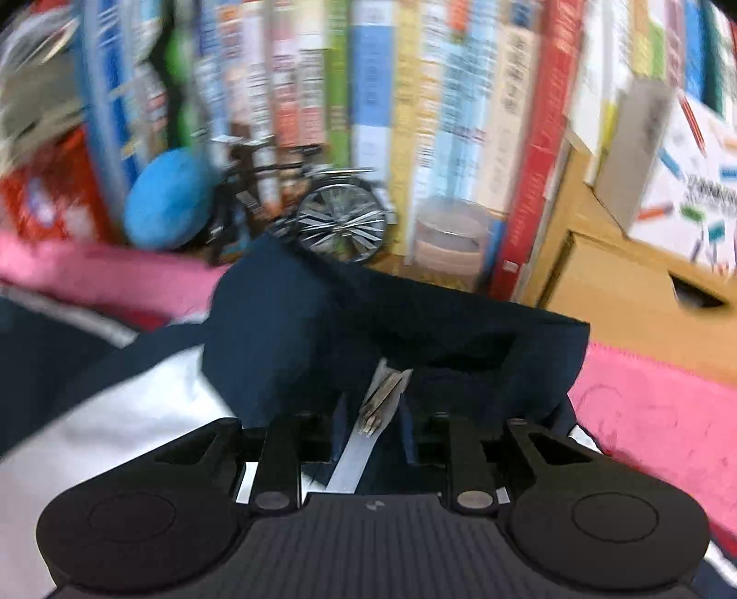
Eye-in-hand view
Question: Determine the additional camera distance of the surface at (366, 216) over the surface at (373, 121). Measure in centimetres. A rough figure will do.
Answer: 4 cm

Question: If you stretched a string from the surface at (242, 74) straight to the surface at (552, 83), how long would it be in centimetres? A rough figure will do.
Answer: 17 cm

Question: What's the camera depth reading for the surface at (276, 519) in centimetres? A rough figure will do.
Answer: 5 cm

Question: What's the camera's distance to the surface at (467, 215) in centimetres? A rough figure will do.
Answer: 19 cm

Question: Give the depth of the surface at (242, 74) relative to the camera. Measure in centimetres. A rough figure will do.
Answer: 16 cm

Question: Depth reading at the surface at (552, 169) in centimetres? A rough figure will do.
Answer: 14 cm

